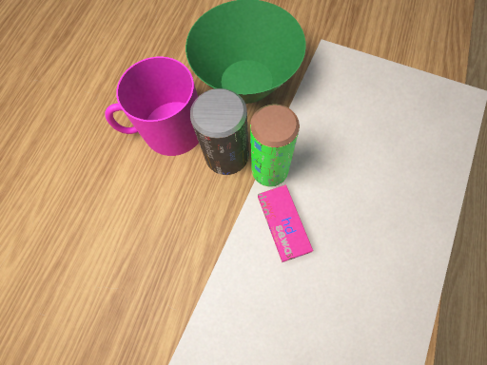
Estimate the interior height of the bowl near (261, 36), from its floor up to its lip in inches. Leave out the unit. 3.2
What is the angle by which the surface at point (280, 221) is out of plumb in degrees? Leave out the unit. 90
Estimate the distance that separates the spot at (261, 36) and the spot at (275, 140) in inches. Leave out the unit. 10.0
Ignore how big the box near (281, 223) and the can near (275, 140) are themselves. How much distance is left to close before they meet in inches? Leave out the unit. 0.2
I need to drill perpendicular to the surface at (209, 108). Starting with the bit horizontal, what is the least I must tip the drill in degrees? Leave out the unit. 90
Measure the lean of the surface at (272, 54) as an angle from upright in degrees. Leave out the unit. 28
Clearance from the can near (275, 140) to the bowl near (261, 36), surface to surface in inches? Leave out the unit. 2.0
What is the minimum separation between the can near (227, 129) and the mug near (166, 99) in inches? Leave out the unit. 0.6
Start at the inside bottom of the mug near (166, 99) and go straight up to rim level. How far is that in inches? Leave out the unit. 3.9
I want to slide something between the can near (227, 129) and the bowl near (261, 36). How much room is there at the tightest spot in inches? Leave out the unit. 0.7
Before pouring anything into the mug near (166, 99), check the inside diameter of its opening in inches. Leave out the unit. 3.7
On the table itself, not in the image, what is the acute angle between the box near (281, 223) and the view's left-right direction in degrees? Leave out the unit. 71
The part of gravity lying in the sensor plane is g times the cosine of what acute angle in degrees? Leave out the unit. 70
